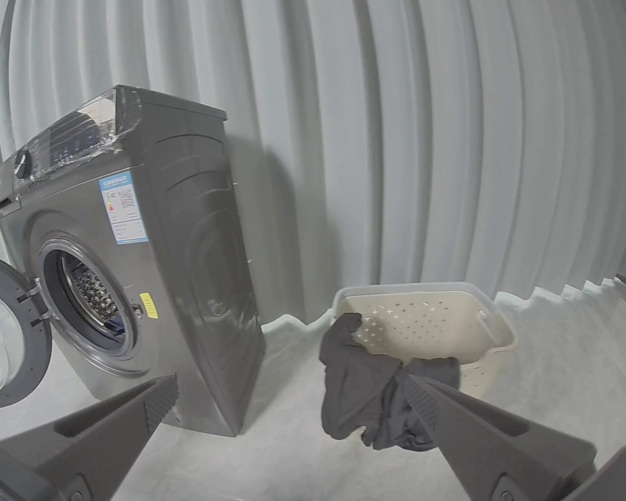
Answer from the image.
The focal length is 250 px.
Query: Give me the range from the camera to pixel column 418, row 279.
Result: 97.2 cm.
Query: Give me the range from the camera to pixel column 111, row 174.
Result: 28.8 cm.
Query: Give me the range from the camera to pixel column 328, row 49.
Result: 66.5 cm.
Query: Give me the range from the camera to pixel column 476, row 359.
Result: 54.4 cm.
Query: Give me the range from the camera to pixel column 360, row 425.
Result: 41.0 cm.
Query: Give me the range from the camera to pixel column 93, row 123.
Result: 25.3 cm.
